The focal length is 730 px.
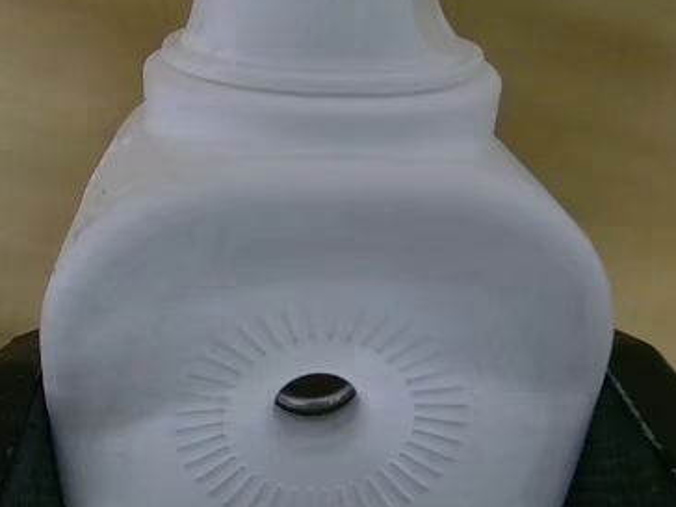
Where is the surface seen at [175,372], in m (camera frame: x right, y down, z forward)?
(-0.016, 0.012, 0.070)

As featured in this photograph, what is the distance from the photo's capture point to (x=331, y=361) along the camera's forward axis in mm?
72

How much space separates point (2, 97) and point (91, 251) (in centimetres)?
4.4

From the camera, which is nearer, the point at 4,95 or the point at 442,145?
the point at 442,145

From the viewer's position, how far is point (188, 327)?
68 mm

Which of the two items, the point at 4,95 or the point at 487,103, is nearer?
the point at 487,103

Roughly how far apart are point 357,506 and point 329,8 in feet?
0.169

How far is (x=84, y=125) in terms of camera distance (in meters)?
0.097

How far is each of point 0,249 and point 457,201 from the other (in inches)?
2.85

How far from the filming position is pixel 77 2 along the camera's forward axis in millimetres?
89

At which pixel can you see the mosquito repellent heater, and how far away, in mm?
[327, 366], 72 mm

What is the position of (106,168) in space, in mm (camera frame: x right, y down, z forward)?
(-24, -9, 73)

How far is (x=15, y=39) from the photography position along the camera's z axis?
0.297 ft

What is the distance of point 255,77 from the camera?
66 millimetres

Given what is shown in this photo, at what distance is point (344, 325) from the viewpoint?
7.1 cm

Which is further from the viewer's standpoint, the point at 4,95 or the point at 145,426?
the point at 4,95

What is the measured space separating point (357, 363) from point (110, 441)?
0.026 metres

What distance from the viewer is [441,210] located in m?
0.067
